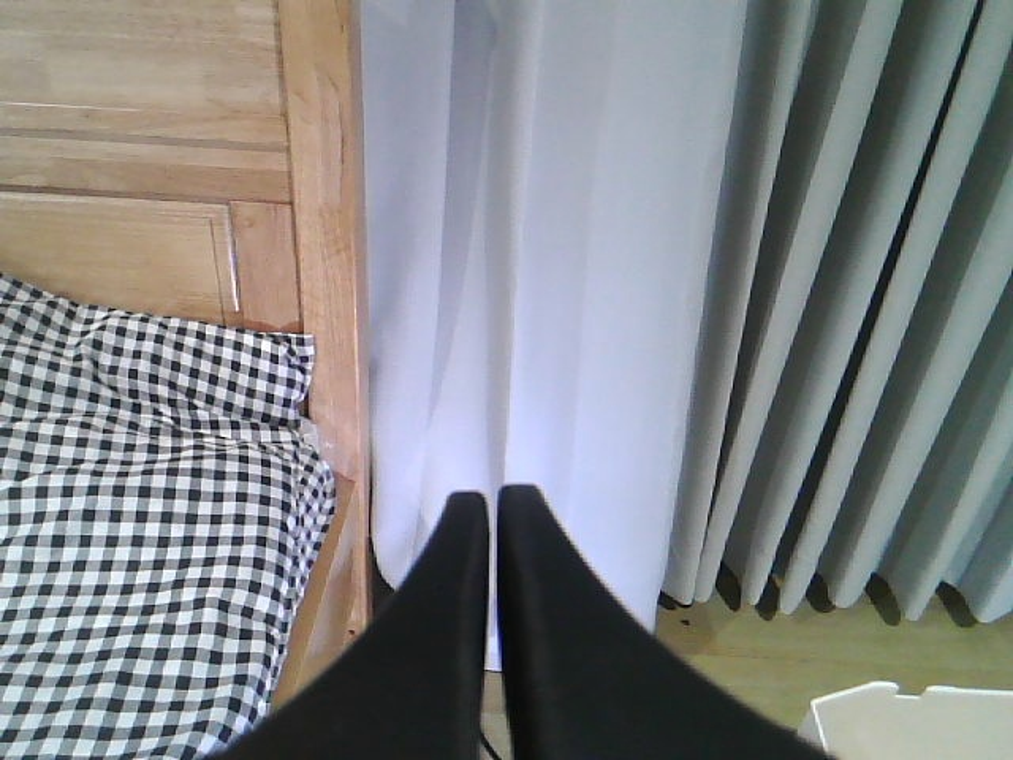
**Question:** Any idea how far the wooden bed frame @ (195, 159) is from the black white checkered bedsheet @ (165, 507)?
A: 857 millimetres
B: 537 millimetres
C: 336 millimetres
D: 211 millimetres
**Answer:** C

